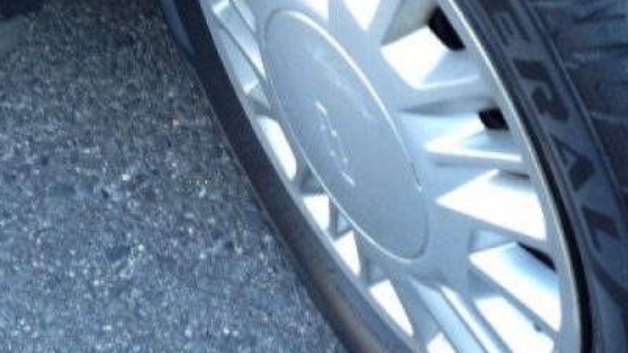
Input: Need depth of the wheel center cap from the camera. Report lengths in centimetres. No need to be exact.
Output: 127
Input: What would the wheel center cap measure tip to tip, in centimetres? No need to be exact.
Output: 17
Input: What's the z-distance of the black tire from the camera, in centimetres? No need to be exact.
Output: 105
